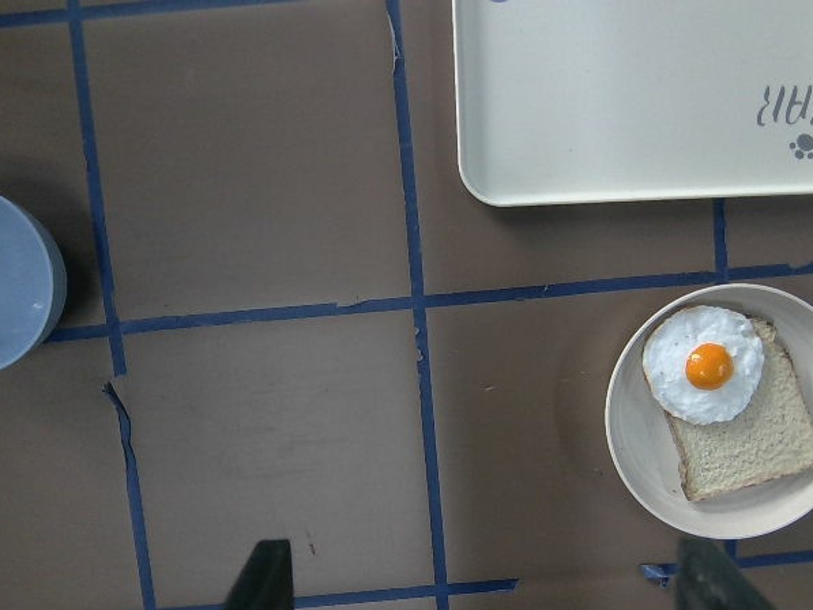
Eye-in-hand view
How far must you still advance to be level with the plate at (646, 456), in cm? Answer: Approx. 33.3 cm.
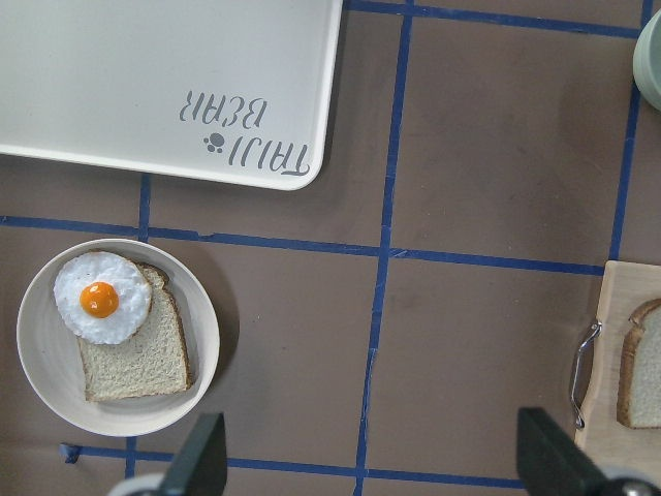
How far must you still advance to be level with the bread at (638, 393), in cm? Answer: Approx. 31.2 cm.
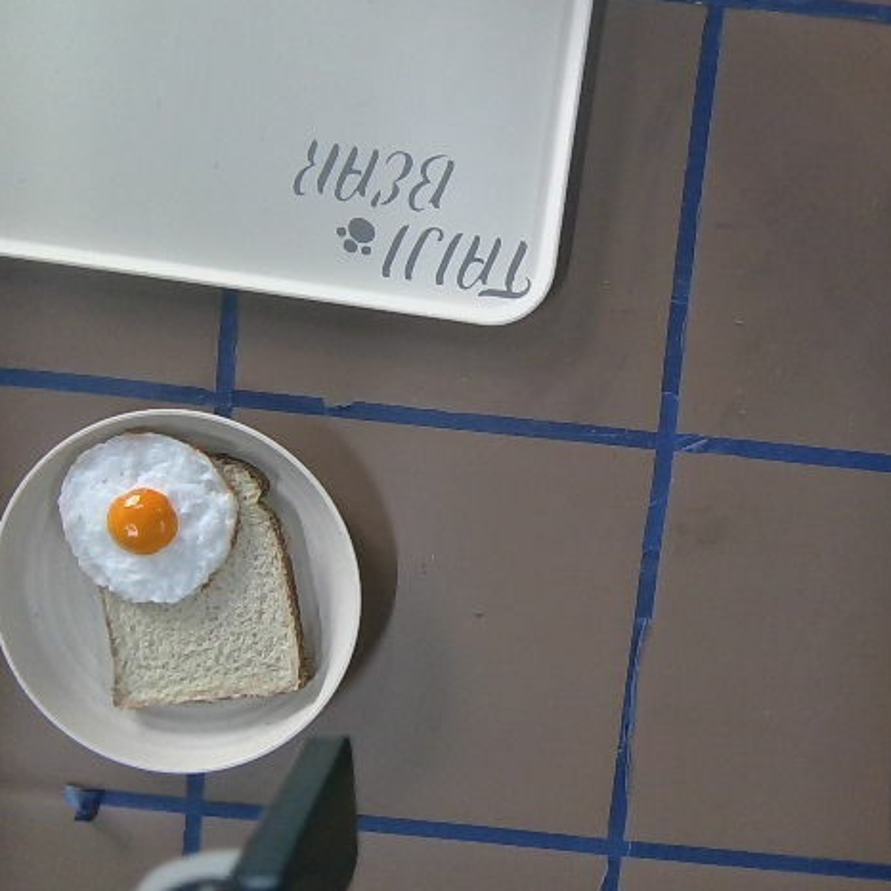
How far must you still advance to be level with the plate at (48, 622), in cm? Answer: Approx. 31.8 cm.
